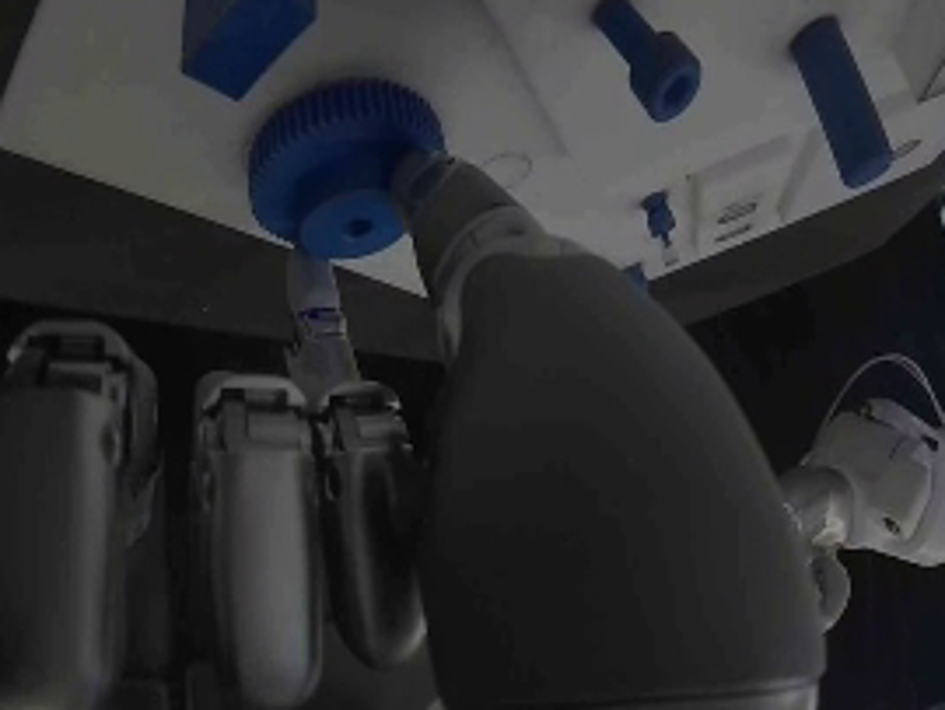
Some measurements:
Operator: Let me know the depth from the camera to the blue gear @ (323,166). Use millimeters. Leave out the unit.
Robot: 121
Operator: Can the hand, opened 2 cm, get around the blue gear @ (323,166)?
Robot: no
